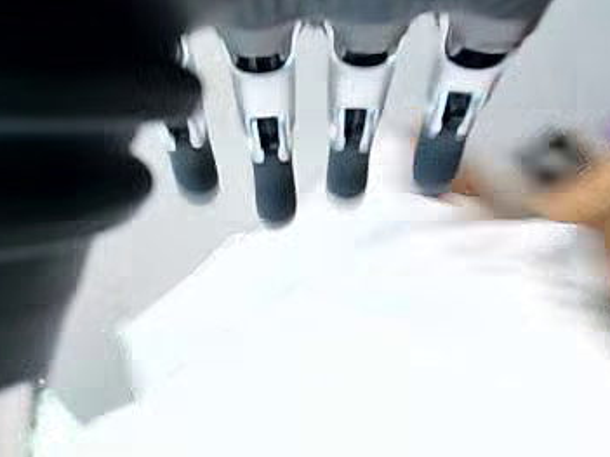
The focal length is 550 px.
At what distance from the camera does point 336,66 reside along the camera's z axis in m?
0.15

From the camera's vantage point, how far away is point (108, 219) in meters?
0.07

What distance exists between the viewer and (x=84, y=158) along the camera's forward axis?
2.71 inches

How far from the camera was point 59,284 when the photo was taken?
0.300ft

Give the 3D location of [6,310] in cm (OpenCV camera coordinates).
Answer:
(-4.8, 1.3, 8.5)

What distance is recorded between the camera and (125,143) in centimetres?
7.3

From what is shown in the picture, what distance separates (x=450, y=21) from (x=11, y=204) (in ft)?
0.28

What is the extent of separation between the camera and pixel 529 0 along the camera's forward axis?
3.48 inches

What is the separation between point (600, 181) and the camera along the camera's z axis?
1.23 metres

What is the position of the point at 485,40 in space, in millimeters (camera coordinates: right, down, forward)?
(36, -38, 118)

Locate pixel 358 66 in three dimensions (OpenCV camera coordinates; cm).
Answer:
(1.4, -4.1, 14.7)

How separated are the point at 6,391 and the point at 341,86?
0.361ft

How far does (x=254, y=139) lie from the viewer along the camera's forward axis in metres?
0.16

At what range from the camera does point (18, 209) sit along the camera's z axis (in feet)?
0.21

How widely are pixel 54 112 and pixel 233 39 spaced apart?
0.07 m
